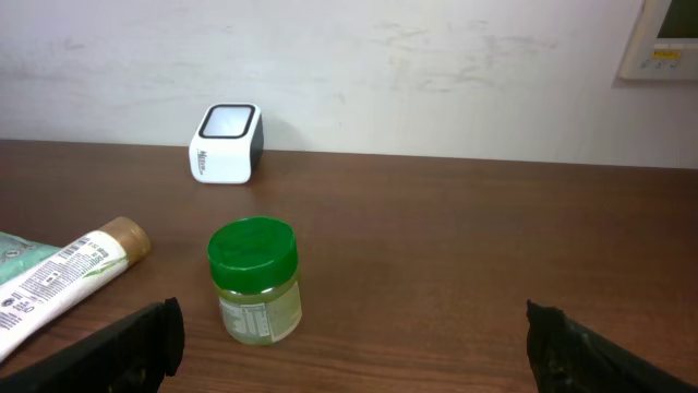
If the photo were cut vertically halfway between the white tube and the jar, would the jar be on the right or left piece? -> right
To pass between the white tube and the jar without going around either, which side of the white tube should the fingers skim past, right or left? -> right
